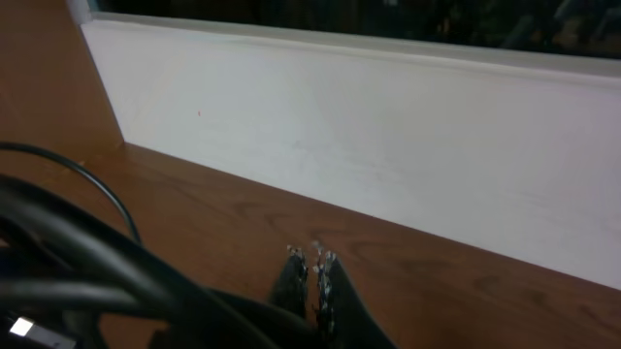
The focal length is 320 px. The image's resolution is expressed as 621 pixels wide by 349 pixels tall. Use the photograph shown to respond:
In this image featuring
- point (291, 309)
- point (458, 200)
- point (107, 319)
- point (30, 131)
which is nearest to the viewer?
point (291, 309)

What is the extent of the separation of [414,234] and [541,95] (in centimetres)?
35.4

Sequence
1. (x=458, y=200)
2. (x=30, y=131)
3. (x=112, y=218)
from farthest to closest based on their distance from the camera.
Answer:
(x=30, y=131), (x=112, y=218), (x=458, y=200)

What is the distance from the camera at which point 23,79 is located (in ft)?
2.431

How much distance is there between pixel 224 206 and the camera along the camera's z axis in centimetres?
76.5

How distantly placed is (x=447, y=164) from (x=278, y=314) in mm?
595

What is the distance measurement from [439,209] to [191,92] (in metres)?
0.636

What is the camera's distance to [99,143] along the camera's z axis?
94.2 cm

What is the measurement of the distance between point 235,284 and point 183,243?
0.161 m

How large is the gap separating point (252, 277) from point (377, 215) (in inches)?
12.30

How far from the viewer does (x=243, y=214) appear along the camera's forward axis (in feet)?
2.425

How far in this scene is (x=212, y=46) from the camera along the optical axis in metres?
0.679

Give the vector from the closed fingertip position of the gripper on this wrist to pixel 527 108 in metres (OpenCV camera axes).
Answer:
(0.344, -0.136, 0.392)

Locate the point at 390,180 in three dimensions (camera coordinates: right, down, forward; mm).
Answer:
(175, 17, 663)

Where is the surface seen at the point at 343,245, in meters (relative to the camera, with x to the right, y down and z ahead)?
(0.077, 0.154, 0.664)

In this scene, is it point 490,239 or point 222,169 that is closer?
point 490,239

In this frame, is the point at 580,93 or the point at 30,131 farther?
the point at 30,131

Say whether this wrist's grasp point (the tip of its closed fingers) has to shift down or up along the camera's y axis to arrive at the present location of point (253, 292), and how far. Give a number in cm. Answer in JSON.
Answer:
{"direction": "down", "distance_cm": 18.3}

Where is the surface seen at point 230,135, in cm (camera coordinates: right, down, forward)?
(-19.4, -9.5, 79.5)

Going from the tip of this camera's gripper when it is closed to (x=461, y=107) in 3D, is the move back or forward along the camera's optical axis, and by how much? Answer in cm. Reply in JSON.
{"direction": "forward", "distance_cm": 43.4}

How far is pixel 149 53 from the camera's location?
0.770 m

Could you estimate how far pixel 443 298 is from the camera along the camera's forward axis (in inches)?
22.14

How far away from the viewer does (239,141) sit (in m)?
0.791

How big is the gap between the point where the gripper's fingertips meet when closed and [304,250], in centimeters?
57.3

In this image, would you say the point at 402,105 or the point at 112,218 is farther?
the point at 112,218

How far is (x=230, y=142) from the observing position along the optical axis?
0.807m
